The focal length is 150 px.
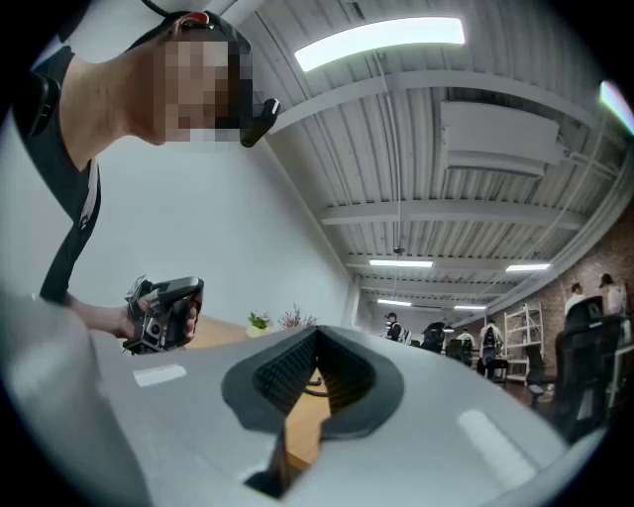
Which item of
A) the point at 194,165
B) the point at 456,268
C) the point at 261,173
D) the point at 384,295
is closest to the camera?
the point at 194,165

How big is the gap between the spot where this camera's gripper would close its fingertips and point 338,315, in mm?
4305

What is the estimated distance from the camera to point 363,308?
516.8 cm

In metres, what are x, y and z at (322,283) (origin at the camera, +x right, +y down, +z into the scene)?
(0.059, 0.651, 3.110)

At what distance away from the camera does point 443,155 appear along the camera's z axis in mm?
1336

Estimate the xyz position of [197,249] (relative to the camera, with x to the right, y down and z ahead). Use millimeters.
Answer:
(-1044, -34, 1070)

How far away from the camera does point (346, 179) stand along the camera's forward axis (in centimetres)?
219.0

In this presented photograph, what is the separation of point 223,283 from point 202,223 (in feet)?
1.966

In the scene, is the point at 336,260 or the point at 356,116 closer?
the point at 356,116

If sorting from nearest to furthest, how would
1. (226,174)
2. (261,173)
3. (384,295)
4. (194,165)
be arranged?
(194,165)
(226,174)
(261,173)
(384,295)

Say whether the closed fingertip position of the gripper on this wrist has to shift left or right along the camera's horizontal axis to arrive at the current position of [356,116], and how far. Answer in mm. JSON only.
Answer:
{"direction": "right", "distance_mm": 427}

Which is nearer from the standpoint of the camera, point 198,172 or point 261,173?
point 198,172

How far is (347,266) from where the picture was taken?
431.0 centimetres

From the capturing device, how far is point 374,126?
137.6 centimetres

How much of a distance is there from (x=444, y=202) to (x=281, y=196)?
2424 millimetres

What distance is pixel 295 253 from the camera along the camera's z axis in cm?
229.5

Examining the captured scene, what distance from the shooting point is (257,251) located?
1658mm

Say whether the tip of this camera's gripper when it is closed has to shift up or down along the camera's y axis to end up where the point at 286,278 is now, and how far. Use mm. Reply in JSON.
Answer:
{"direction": "down", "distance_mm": 326}

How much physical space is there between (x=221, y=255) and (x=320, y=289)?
2.138m

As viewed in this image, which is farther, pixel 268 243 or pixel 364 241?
pixel 364 241

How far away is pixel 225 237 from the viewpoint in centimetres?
130.6

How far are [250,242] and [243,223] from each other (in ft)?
0.728

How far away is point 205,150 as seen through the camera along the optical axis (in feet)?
3.321

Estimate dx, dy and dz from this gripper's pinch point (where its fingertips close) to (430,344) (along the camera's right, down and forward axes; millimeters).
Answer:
(996, 762, 922)

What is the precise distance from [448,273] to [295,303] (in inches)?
168.50

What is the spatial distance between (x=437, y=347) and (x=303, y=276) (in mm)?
2064

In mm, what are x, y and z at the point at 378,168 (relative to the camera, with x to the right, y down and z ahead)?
(833, -1185, 1858)
